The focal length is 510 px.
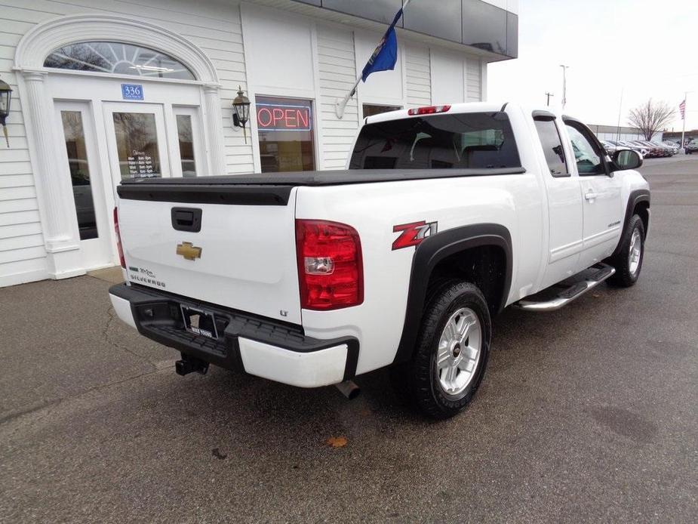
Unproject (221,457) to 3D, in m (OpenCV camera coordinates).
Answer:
(-0.69, 1.06, 2.76)

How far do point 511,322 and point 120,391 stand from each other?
340 centimetres

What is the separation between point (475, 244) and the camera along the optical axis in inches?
115

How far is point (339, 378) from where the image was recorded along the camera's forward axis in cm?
235

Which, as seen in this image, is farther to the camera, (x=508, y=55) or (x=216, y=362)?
(x=508, y=55)

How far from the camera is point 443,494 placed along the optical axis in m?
2.40

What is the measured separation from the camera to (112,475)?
8.66 ft

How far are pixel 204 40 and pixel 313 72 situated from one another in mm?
2287

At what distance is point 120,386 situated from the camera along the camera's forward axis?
368 cm

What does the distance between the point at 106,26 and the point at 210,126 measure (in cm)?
197

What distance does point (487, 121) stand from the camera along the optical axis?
12.5 feet

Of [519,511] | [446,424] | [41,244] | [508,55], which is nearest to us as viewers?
[519,511]

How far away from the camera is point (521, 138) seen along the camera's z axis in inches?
144

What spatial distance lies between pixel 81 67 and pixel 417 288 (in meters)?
6.47

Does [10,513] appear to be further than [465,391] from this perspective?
No

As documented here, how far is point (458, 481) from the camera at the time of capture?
2.49m

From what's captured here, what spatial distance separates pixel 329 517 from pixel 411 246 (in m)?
1.31

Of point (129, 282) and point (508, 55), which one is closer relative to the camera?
point (129, 282)

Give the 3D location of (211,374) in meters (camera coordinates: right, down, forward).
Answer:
(-1.03, 0.85, 3.82)

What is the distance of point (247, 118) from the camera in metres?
8.54

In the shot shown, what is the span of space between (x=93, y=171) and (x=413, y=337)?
6.29 m

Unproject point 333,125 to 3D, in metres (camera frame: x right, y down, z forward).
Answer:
(-0.30, -2.74, 10.23)

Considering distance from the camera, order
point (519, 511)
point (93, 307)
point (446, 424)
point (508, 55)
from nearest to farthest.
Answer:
point (519, 511) → point (446, 424) → point (93, 307) → point (508, 55)
